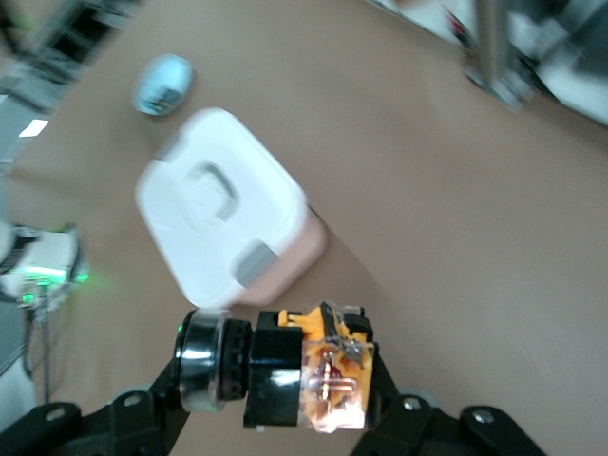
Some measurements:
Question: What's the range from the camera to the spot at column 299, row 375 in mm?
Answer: 119 millimeters

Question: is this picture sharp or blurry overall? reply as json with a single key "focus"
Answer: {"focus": "blurry"}

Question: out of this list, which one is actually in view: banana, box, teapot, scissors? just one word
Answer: box

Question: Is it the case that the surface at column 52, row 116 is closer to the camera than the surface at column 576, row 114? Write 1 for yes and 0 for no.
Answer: 0

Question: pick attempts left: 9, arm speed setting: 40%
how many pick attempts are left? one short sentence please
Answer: there are 9 pick attempts left.

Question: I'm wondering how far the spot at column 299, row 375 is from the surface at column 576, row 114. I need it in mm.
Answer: 585 millimeters

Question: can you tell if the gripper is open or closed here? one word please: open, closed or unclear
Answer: unclear

